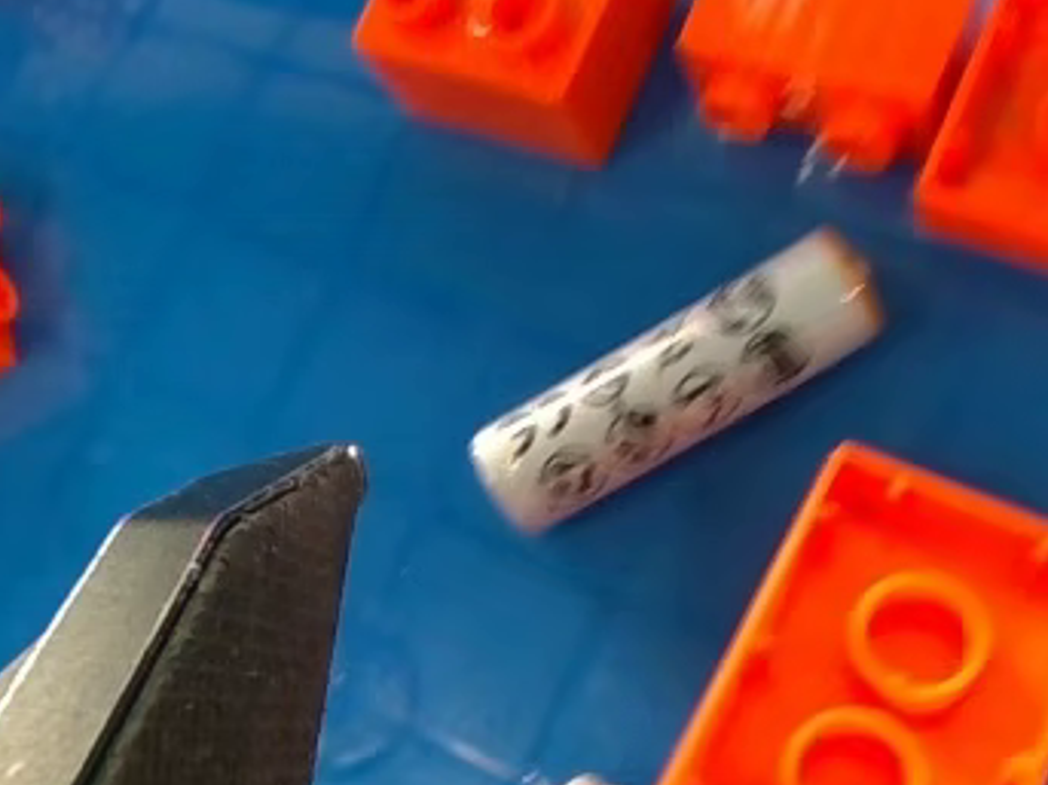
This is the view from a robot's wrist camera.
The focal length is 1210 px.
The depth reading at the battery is 13.6 centimeters.
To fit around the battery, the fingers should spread 1.4 centimeters.
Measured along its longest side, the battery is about 4.9 centimeters.
